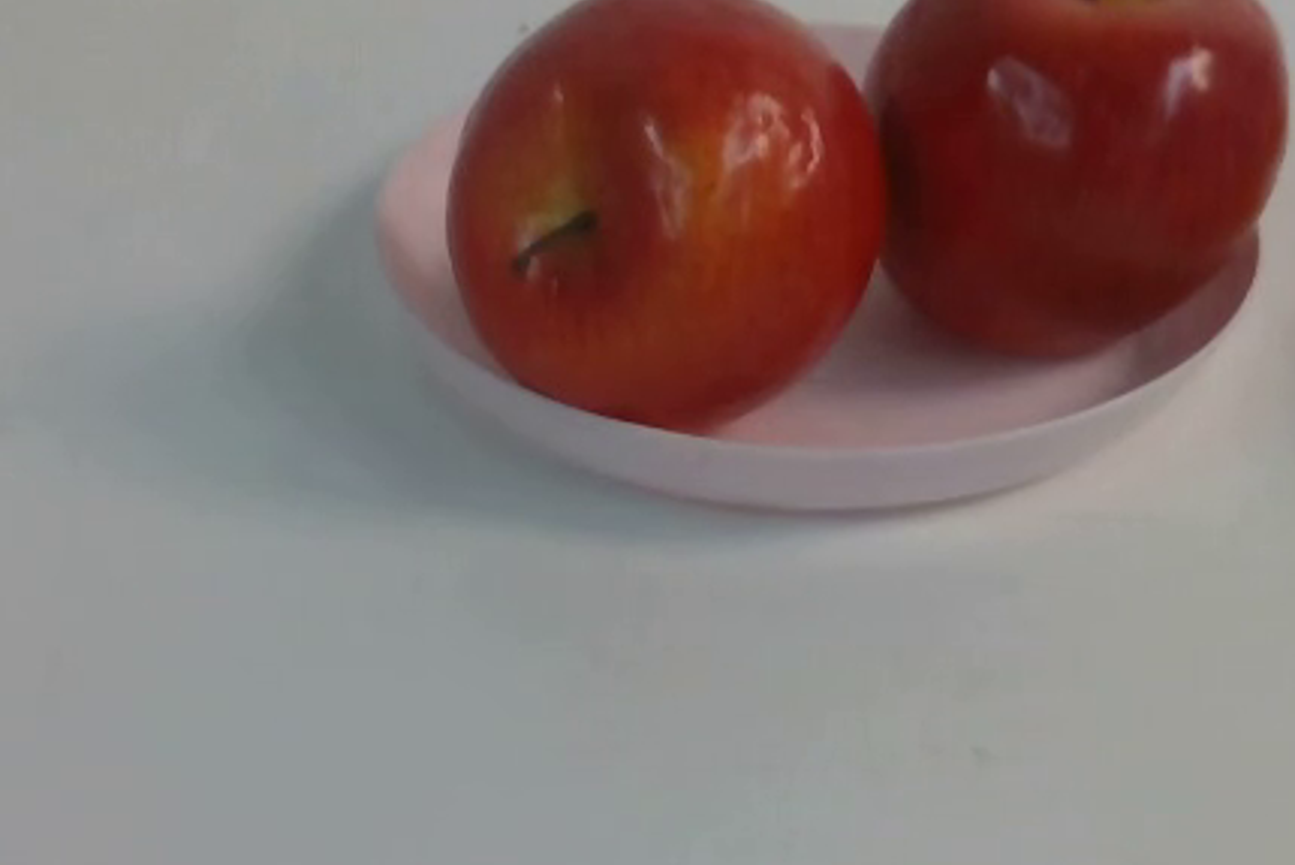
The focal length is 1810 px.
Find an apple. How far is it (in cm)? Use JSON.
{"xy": [667, 176], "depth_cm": 30.5}
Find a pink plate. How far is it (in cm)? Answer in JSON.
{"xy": [908, 417], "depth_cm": 36.1}
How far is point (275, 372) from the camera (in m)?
0.392
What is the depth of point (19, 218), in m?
0.446
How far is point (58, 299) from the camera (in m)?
0.418
